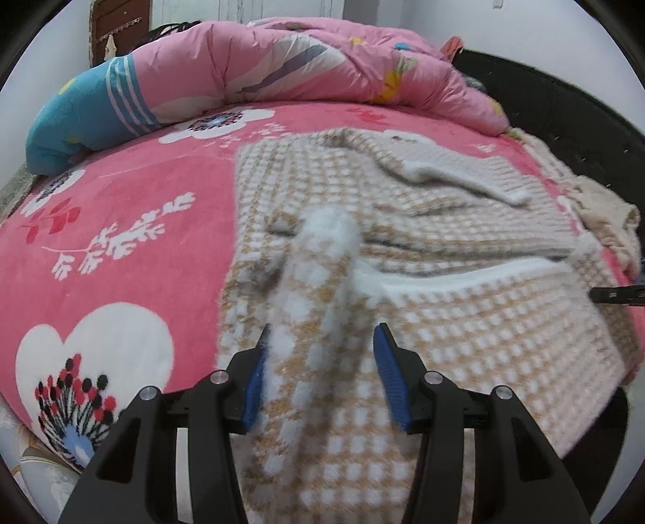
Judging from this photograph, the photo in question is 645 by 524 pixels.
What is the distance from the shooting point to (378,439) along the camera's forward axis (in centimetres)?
9.4

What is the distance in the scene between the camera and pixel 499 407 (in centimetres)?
5.5

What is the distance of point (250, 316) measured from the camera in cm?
12.3

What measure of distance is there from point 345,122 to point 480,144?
339 millimetres

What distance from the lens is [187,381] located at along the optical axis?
0.112 metres

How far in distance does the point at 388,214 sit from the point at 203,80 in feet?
1.852

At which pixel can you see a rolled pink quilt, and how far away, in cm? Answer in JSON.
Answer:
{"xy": [282, 73], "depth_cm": 46.8}

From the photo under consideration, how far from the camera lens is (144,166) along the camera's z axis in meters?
0.286

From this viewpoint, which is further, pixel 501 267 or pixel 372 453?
pixel 501 267

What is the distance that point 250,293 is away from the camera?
0.130 m

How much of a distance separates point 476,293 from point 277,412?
0.459 feet

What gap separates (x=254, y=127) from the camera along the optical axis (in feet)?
1.272

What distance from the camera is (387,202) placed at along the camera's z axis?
183mm

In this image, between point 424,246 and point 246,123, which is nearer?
point 424,246

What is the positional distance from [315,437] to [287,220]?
0.124m

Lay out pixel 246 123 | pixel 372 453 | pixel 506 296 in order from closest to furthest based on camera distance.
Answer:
pixel 372 453 < pixel 506 296 < pixel 246 123

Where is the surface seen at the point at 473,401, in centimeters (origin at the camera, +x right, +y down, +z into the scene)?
(5.3, 4.6, 6.7)

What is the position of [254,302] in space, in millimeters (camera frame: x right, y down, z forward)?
(-37, 17, 128)
